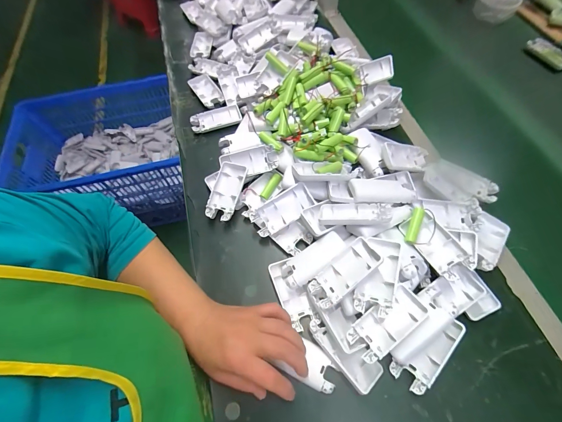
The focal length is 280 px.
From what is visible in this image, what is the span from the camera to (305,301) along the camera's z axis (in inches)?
15.25

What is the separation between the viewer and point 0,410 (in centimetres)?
15.7

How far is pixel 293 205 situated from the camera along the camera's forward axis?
43.1 centimetres

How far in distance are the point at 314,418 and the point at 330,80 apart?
51.9 cm

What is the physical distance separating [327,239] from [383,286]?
0.092 m

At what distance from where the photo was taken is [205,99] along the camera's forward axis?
590 millimetres

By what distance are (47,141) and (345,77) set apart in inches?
51.01

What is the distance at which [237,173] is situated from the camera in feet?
1.535

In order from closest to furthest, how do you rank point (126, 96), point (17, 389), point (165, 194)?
1. point (17, 389)
2. point (165, 194)
3. point (126, 96)

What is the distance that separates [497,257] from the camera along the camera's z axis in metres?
0.385

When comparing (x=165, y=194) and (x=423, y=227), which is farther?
(x=165, y=194)

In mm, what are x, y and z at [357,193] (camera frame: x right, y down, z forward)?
(109, -25, 404)

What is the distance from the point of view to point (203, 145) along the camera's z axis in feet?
1.758

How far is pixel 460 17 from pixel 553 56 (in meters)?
0.245

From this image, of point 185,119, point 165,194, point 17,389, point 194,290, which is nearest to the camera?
point 17,389

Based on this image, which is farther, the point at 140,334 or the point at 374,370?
the point at 374,370

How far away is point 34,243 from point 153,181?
3.072 ft

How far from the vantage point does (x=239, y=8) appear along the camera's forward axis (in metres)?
0.677

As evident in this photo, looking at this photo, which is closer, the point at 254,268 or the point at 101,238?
the point at 101,238

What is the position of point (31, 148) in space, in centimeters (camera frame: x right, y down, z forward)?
(-103.1, -25.8, 116.4)

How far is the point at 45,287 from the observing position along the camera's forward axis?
0.195 m

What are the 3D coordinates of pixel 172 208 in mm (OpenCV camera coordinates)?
(-461, -10, 1197)

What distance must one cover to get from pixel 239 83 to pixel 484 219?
480 millimetres
